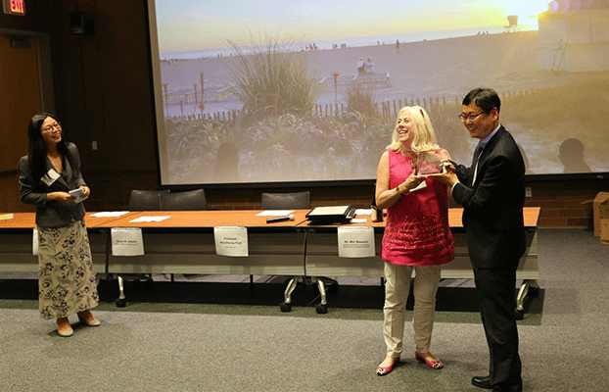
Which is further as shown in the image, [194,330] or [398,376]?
[194,330]

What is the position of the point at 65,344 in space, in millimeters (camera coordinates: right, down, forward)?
(-1526, 946, 4062)

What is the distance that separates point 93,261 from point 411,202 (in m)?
2.88

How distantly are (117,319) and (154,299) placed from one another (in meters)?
0.53

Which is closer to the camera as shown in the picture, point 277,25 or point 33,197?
point 33,197

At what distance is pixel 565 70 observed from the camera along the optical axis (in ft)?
22.8

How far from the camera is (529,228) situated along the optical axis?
4031 millimetres

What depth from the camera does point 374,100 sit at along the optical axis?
24.3 ft

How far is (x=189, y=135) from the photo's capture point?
8086 mm

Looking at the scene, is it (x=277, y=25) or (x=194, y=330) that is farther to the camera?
(x=277, y=25)

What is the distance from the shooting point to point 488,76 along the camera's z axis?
710cm

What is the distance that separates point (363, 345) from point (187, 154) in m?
4.92

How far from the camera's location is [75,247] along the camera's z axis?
4234 millimetres

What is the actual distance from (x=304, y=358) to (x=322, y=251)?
1.01 m

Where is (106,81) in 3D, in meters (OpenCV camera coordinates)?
(-2.59, -1.49, 8.32)

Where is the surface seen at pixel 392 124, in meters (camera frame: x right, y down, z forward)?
(1.01, -0.82, 7.38)

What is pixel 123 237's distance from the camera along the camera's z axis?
475 cm

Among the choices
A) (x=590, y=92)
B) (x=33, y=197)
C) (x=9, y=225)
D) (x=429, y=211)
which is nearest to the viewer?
(x=429, y=211)

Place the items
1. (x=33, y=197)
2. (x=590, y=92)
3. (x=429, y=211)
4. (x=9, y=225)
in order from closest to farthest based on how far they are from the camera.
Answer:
1. (x=429, y=211)
2. (x=33, y=197)
3. (x=9, y=225)
4. (x=590, y=92)

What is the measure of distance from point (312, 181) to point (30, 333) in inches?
160

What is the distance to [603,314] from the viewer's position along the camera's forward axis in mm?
4160

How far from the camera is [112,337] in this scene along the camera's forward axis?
414 centimetres

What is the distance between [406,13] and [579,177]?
2659 mm
